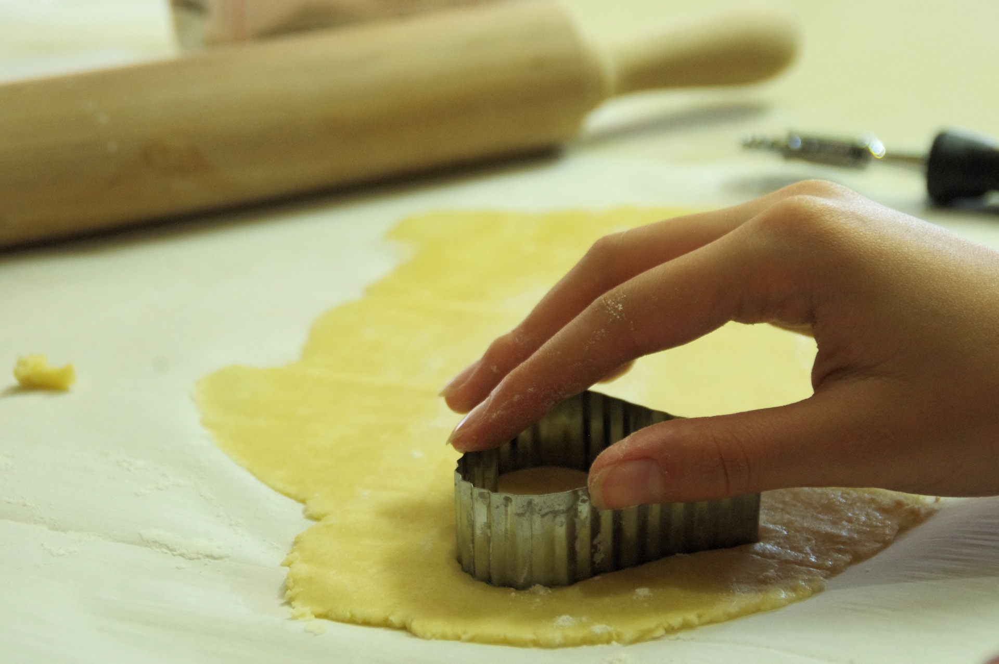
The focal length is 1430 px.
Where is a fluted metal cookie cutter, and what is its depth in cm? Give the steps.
Position in the image: (572, 515)
Endpoints: (455, 506), (757, 509)
Span in pixels = √((757 − 455)² + (509 − 506)²) = 302 px
Actual span ≈ 6.5 cm
Distance = focal length × actual span / span in pixels = 1430 × 6.5 / 302 = 30.8 cm
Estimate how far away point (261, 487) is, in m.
0.354
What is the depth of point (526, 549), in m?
0.300
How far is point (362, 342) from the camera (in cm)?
43.0
